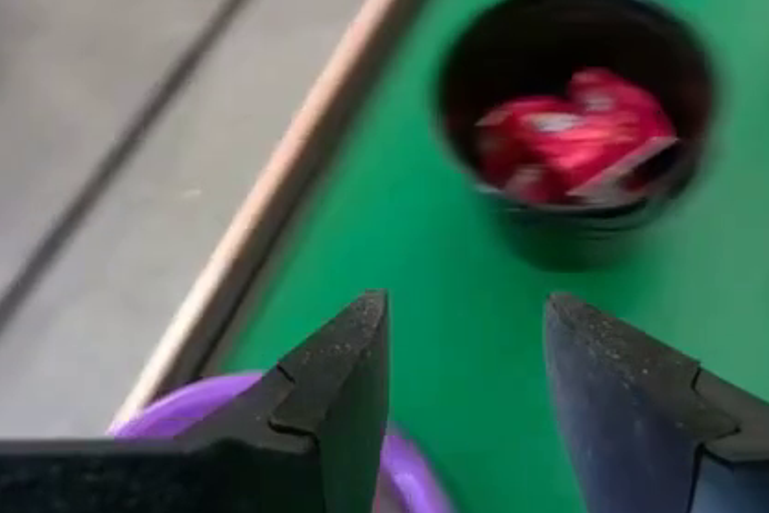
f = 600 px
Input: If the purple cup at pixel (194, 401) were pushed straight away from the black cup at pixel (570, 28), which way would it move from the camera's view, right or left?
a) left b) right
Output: a
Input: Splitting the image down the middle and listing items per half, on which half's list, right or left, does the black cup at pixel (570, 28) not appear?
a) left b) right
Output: a
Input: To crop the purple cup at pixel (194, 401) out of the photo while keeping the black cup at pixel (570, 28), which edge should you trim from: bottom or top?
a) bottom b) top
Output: a
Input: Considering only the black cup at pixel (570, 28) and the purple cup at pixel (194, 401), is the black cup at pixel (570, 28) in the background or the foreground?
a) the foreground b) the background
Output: b
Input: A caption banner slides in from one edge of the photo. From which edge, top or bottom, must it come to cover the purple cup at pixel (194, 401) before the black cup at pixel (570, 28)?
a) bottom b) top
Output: a
